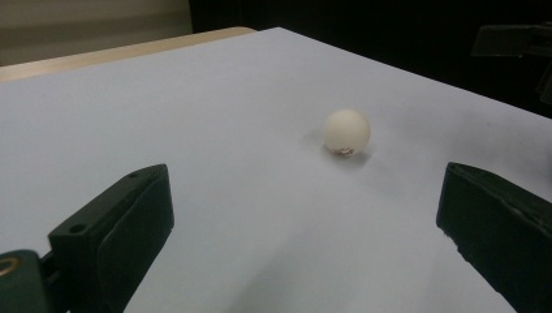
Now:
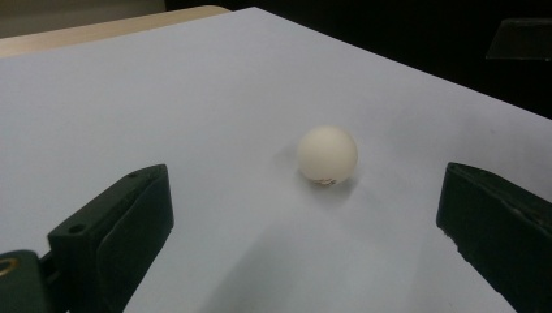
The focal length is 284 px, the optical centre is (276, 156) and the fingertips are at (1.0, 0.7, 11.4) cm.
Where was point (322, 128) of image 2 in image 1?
[342, 110]
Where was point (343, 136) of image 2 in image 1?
[359, 116]
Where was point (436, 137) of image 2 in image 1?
[438, 127]
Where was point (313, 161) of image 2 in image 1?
[335, 133]
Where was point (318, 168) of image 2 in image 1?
[339, 139]
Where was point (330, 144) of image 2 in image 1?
[348, 120]
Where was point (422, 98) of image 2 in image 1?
[425, 98]
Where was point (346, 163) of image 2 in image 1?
[362, 135]
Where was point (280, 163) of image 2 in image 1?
[307, 141]
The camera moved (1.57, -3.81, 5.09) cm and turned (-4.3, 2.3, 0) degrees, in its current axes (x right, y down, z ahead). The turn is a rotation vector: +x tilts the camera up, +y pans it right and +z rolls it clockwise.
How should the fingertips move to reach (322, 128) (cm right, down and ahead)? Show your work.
Same point in image 1: (342, 110)
Lens distortion: small
Without the rotation = (342, 110) rotated by (4.3, -2.3, 0) degrees = (331, 88)
Shift in y = 88 - 128 = -40 px
Pixels from centre = 88 - 156 = -68 px
Depth = (focal length * move down - pixels from centre * move ahead) / shift = (284 * (-3.81) - (-68) * 5.09) / (-40) = (-1082.04 - (-346.12)) / (-40) = -735.92 / (-40) = 18.4 cm
Right of the camera = (x - centre x) * depth / focal length = (322 - 276) * 18.4 / 284 = 3.0 cm
Down from the camera = (y - centre y) * depth / focal length = (128 - 156) * 18.4 / 284 = -1.8 cm
Offset = (right, down, depth) - fingertips = (3.0, -1.8, 18.4) - (1.0, 0.7, 11.4) = (2.0, -2.5, 7.0) cm
Between the fingers? no
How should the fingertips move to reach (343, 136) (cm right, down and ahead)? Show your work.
Same point in image 1: (359, 116)
Lens distortion: small
Without the rotation = (359, 116) rotated by (4.3, -2.3, 0) degrees = (348, 95)
Shift in y = 95 - 136 = -41 px
Pixels from centre = 95 - 156 = -61 px
Depth = (focal length * move down - pixels from centre * move ahead) / shift = (284 * (-3.81) - (-61) * 5.09) / (-41) = (-1082.04 - (-310.49)) / (-41) = -771.55 / (-41) = 18.8 cm
Right of the camera = (x - centre x) * depth / focal length = (343 - 276) * 18.8 / 284 = 4.4 cm
Down from the camera = (y - centre y) * depth / focal length = (136 - 156) * 18.8 / 284 = -1.3 cm
Offset = (right, down, depth) - fingertips = (4.4, -1.3, 18.8) - (1.0, 0.7, 11.4) = (3.4, -2.0, 7.4) cm
Between the fingers? no
